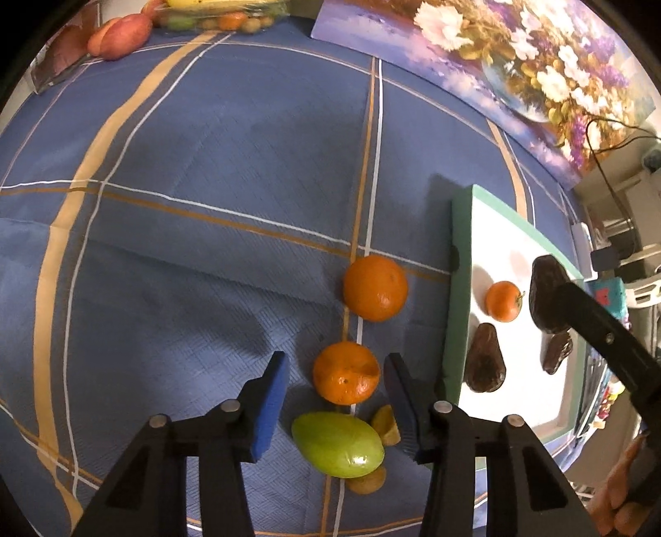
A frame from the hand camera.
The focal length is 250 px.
Supposing the image were spun a quarter turn twice, would the dark avocado at column 485, row 370 lie to the left or right of the green fruit at column 341, row 444? Answer in JSON. Answer: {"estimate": "left"}
If this photo were mirrored top-to-bottom, would the orange at column 375, row 282 appear on the left or right of the dark avocado at column 485, row 370? Answer in JSON. Answer: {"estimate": "left"}
Suppose the image is a map with north at the top. Is the green fruit at column 341, row 444 north of the orange at column 375, row 282? Answer in JSON. Answer: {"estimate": "no"}
